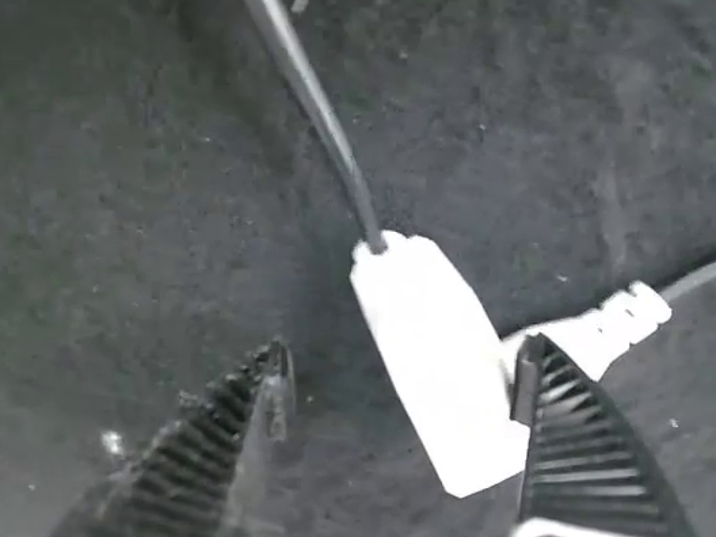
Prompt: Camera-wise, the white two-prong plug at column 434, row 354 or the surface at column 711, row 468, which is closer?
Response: white two-prong plug at column 434, row 354

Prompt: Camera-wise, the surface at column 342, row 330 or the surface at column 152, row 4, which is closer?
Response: surface at column 152, row 4

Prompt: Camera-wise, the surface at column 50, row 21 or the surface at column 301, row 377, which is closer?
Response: surface at column 50, row 21

